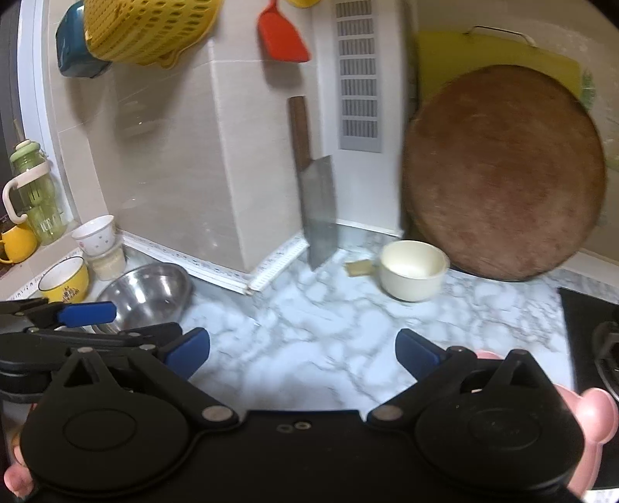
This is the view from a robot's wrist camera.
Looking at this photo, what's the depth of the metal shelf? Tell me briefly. I can't spot any metal shelf.
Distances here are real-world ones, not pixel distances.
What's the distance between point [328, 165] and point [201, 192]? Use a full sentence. In the real scene, point [328, 165] and point [201, 192] are separated by 22.1 centimetres, point to point.
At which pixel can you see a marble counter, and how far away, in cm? [329, 321], 40.8 centimetres
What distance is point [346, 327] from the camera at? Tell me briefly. The image puts point [346, 327] at a depth of 39.4 centimetres.
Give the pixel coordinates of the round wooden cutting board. [503, 174]
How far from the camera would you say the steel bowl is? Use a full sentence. The image puts the steel bowl at a depth of 45.6 centimetres.
